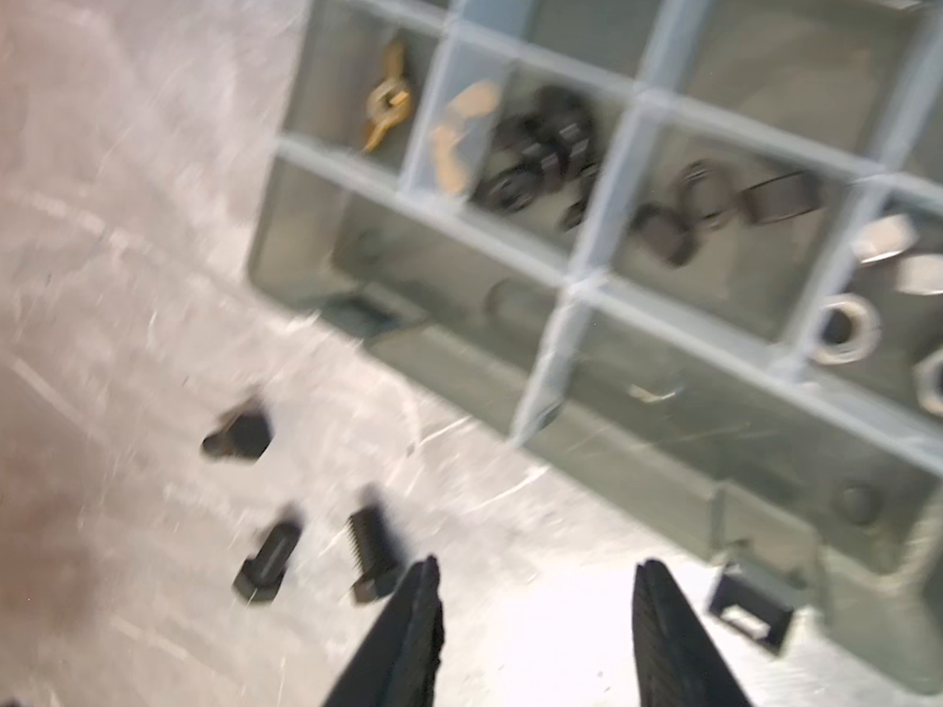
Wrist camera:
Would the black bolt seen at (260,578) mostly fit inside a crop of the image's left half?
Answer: Yes
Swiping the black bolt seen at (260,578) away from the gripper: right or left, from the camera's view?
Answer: Left
